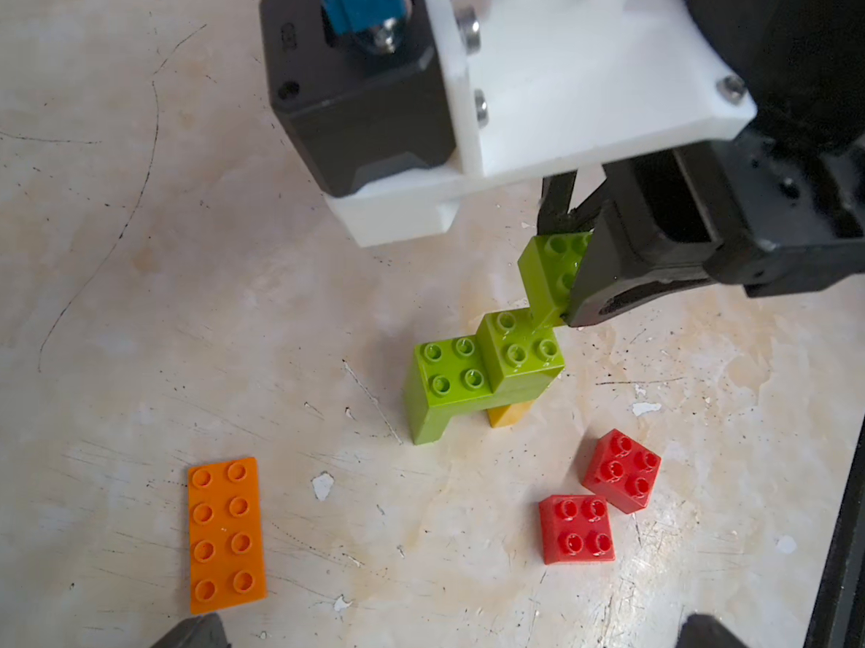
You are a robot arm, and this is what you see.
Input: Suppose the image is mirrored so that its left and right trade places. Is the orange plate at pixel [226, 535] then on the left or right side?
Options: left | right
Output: right
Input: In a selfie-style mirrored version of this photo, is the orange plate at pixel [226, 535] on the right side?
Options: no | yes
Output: yes
